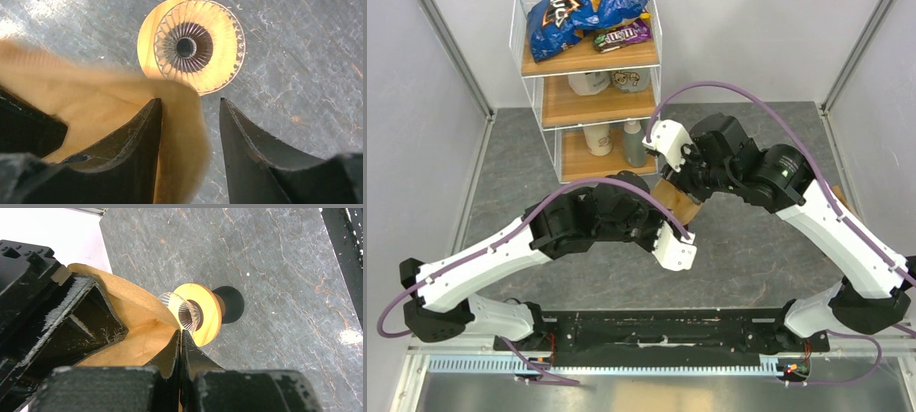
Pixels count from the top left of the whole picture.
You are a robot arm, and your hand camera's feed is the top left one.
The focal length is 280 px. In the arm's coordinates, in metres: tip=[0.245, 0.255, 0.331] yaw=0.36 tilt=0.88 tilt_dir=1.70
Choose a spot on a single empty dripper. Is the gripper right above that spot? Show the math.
Single empty dripper: pixel (192, 47)
Where the gripper would land: (140, 76)
Gap right in the image: about 0.055 m
Gap up in the image: about 0.042 m
Image right, in the arm's axes = (cos(yaw), sin(yaw)) = (cos(0.36), sin(0.36)) = (0.936, 0.352)
Image up, in the arm's axes = (-sin(yaw), cos(yaw)) = (-0.352, 0.936)
Move = gap right * image right + gap up * image up = 0.055 * (0.936, 0.352) + 0.042 * (-0.352, 0.936) = (0.037, 0.059) m
Goal = tip + move = (0.245, 0.255) + (0.037, 0.059) = (0.282, 0.314) m
Distance to move = sqrt(0.037^2 + 0.059^2) = 0.070 m
Lined up (within 0.02 m)? 0.070 >= 0.02, so no
